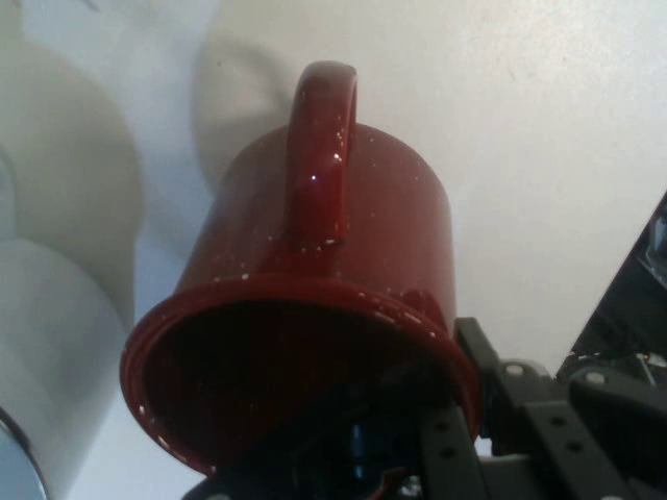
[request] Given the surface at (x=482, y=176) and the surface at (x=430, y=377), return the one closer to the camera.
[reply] surface at (x=430, y=377)
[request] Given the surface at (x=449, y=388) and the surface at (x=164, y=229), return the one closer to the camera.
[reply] surface at (x=449, y=388)
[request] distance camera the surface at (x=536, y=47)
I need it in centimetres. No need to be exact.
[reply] 23
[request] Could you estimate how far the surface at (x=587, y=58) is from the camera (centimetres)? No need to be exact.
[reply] 24
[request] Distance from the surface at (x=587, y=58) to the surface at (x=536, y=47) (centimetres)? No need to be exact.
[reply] 2
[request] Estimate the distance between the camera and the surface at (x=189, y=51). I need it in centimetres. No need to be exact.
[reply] 23
